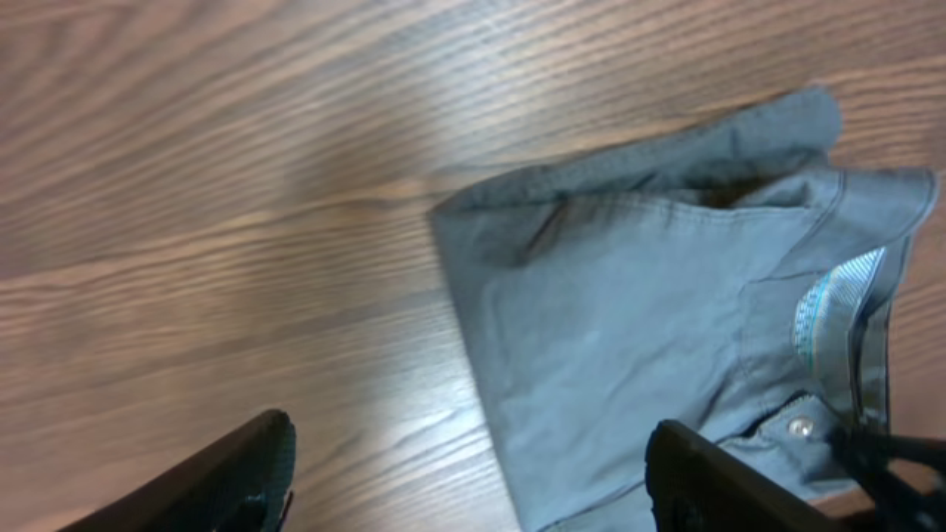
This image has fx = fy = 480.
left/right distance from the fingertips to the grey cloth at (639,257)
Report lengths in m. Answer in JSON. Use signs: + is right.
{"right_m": 0.103}
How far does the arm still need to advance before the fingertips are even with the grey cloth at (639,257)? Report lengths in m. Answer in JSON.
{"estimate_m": 0.201}
